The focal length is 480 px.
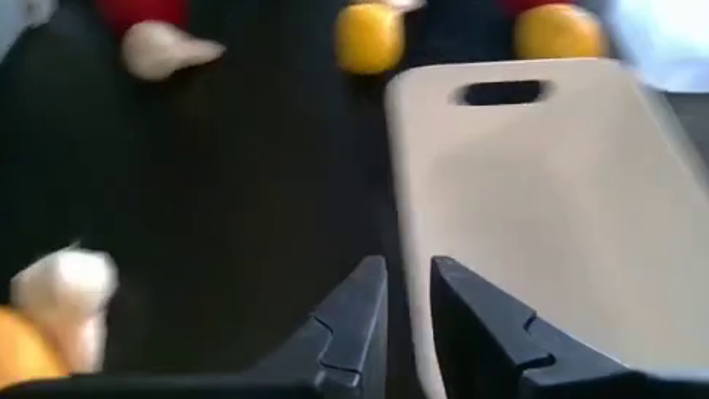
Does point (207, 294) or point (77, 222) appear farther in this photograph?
point (77, 222)

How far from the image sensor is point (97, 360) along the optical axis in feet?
0.848

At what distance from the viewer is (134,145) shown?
1.176ft

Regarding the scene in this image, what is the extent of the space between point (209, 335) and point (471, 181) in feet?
0.594

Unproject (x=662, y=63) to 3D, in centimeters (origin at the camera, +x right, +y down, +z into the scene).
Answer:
(23.7, -10.5, 35.6)

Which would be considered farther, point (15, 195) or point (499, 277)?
point (15, 195)

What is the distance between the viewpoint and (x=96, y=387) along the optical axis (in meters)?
0.036

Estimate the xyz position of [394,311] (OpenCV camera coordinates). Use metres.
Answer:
(0.022, 0.062, 0.267)

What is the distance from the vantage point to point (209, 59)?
1.354ft

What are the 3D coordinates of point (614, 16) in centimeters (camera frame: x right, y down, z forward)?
(23.7, -16.7, 42.5)

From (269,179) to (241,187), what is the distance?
0.063ft

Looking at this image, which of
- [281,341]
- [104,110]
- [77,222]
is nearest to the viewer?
[281,341]

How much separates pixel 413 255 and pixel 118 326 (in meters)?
0.171

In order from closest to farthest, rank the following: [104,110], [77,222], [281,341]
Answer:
1. [281,341]
2. [77,222]
3. [104,110]

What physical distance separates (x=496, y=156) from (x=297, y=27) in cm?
24.5

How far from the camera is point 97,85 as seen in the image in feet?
1.331

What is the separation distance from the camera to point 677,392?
3.4 cm

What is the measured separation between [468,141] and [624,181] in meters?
0.096

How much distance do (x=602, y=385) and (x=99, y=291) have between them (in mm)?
269

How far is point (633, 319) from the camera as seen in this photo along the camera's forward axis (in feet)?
0.834

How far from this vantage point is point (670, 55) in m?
0.348

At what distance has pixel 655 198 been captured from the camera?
0.832ft
